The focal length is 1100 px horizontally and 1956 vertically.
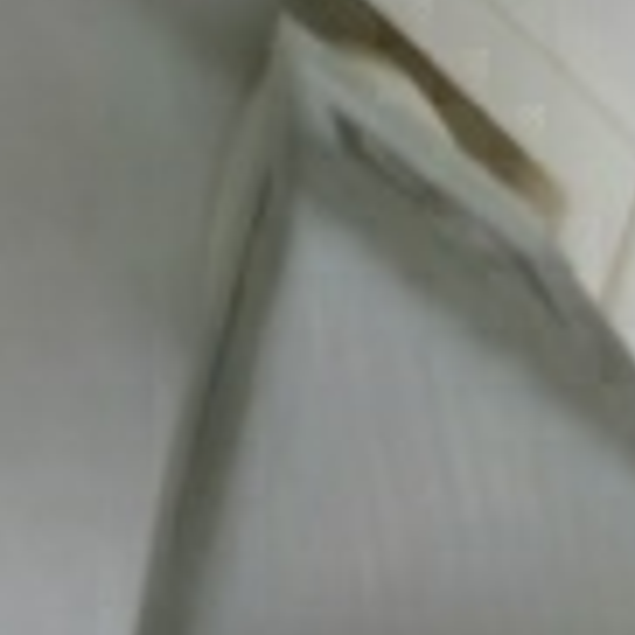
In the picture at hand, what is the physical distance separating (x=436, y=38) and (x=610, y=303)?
0.087 ft

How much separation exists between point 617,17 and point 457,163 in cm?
2.5

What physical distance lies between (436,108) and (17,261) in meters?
0.059

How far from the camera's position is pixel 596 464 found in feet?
0.200

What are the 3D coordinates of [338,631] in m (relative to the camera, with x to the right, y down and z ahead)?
(0.001, 0.010, 0.061)

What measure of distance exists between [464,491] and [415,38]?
6.6 centimetres

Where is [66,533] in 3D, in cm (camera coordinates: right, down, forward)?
(-3.5, 1.7, 15.4)

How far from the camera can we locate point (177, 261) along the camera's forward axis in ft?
0.494

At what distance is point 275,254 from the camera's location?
6.0 centimetres

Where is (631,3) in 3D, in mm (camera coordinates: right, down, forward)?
(36, -20, 123)

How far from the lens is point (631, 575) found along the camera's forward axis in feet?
0.202

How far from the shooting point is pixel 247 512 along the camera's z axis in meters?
0.060

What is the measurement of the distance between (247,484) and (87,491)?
0.322ft

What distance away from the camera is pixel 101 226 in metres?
0.149

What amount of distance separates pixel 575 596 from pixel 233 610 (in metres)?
0.019

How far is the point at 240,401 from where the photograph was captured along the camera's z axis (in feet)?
0.197

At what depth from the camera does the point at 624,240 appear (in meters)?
0.126

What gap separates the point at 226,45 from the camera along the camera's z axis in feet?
0.483

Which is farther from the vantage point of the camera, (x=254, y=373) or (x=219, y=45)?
(x=219, y=45)
